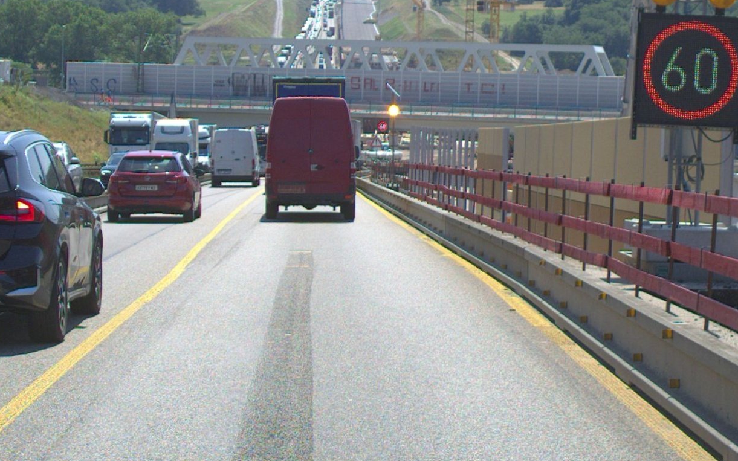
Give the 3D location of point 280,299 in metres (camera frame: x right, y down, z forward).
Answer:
(-0.87, 0.68, 20.40)

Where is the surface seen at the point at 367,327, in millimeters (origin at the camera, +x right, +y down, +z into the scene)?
(-15, 812, 17452)

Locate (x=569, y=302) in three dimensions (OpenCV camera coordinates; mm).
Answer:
(1801, 645, 18701)

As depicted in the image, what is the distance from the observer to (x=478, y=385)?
44.0ft

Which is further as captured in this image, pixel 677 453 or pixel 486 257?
pixel 486 257

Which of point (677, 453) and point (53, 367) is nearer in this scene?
point (677, 453)

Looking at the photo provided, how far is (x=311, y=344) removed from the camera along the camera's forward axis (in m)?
15.9

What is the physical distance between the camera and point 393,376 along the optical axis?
1375cm

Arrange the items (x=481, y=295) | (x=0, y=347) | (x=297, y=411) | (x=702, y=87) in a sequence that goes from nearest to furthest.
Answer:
(x=297, y=411) → (x=0, y=347) → (x=481, y=295) → (x=702, y=87)

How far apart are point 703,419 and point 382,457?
1.94m

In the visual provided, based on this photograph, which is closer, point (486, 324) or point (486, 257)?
point (486, 324)

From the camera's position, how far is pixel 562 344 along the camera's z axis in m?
16.1

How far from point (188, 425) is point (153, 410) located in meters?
0.72

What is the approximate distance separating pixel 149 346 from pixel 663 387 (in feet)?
15.0

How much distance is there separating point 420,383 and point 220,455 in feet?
10.7

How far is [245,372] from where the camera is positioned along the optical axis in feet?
45.5

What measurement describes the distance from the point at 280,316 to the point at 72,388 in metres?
5.61

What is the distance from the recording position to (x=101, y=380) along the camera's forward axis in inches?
519

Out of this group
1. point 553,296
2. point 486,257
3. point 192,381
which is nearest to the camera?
point 192,381

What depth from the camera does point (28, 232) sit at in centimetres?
1455

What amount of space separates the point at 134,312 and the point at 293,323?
170cm

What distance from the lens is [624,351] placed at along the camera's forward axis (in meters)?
14.4

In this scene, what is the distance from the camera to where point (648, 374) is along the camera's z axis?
43.0ft
